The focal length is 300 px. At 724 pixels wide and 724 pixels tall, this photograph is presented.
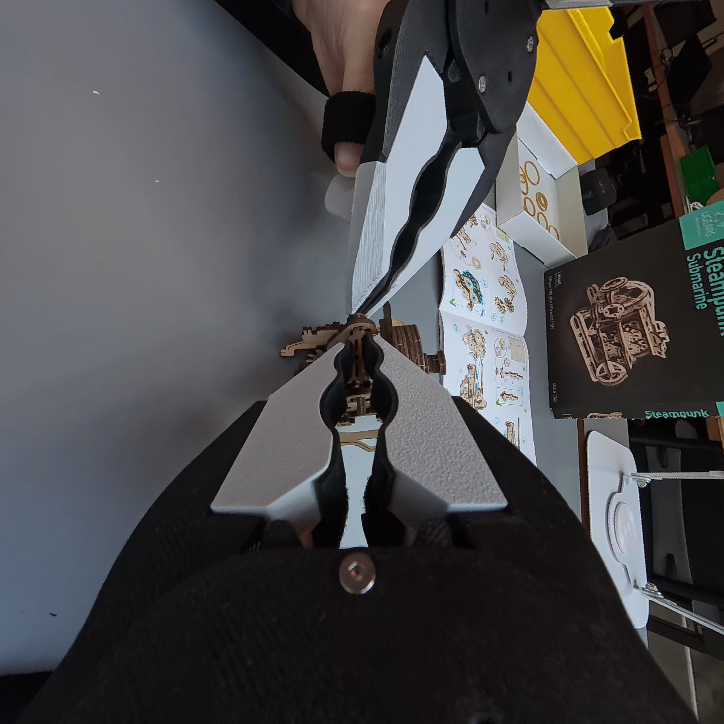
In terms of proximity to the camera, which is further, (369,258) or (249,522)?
(369,258)

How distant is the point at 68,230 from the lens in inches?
5.49

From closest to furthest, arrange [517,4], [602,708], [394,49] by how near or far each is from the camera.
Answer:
[602,708]
[394,49]
[517,4]

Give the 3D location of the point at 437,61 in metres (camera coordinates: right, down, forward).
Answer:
(0.029, -0.117, 0.119)

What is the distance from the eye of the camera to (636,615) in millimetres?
384

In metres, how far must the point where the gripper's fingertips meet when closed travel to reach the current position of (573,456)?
0.364

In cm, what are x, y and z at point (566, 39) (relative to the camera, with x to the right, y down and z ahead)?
(22.3, -35.1, 33.1)

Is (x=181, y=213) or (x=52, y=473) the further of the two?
(x=181, y=213)

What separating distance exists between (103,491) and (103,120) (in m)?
0.181

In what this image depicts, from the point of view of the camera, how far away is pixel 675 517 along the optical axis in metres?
0.970

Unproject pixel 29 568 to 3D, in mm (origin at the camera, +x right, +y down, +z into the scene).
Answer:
(-127, 79, 116)

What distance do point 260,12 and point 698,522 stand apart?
1.502 metres

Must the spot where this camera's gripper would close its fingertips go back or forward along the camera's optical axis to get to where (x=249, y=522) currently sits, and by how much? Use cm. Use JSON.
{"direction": "back", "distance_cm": 9.1}

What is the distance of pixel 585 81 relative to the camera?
14.32 inches

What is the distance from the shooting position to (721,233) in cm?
27.4

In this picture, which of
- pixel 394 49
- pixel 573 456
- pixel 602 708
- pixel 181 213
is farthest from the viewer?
pixel 573 456

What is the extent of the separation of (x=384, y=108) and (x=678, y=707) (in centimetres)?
16.2

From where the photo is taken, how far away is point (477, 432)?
82 millimetres

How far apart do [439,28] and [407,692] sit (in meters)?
0.186

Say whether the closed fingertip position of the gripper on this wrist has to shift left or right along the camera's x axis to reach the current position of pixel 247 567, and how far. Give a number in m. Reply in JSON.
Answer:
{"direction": "left", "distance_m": 0.018}

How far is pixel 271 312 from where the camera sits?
0.615 ft

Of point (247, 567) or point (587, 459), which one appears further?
point (587, 459)

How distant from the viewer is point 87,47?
0.156 meters

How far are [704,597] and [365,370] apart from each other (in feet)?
4.499

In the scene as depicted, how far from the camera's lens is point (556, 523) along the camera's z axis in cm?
6.1

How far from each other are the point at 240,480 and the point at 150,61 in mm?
241

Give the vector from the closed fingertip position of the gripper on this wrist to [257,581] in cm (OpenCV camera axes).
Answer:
(-1.5, 4.9, -10.4)
